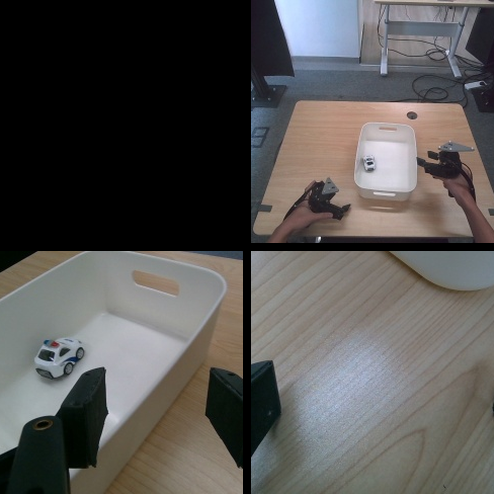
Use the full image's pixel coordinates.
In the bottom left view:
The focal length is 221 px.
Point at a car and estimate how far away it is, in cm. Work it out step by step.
Position in the image: (58, 357)
Edge pixels: (34, 361), (83, 355)
Size in the image = √((83 − 34)² + (361 − 355)²) = 49 px
Actual size ≈ 6.0 cm
Distance = focal length × actual size / size in the image = 221 × 6.0 / 49 = 27.1 cm
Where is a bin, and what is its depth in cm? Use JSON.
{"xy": [187, 307], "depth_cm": 26.1}
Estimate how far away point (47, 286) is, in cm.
26.8
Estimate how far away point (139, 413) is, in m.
0.144
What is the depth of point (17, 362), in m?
0.273
